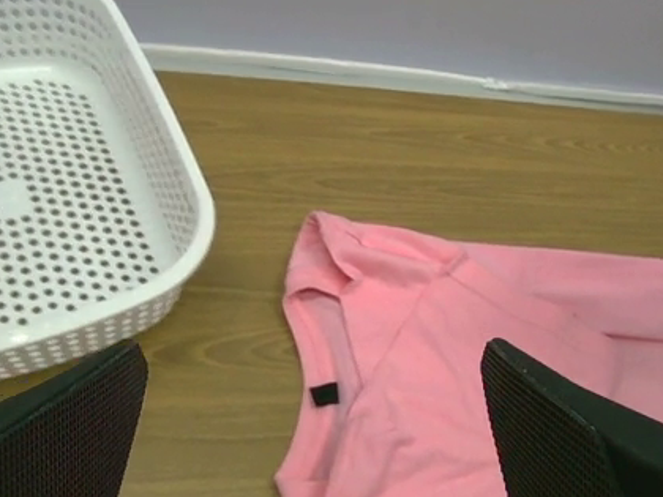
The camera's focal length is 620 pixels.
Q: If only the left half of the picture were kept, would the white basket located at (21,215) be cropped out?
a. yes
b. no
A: b
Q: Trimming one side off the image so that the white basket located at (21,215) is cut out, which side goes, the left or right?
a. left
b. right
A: a
